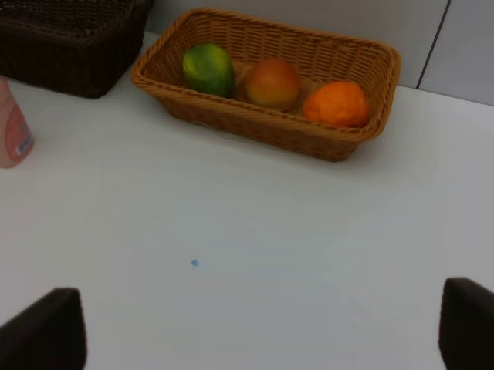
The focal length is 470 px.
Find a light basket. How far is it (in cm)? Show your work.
Position in the image: (248, 119)
Endpoints: (146, 50), (390, 110)
Size in the image = sqrt((390 - 146)**2 + (110 - 50)**2) = 251 px
Physical size ~ 28.3 cm
Distance = focal length * physical size / size in the image = 470 * 28.3 / 251 = 53.0 cm
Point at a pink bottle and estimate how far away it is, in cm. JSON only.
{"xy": [11, 127], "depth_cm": 47.8}
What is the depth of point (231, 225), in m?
0.468
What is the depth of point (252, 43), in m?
0.611
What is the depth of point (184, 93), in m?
0.509
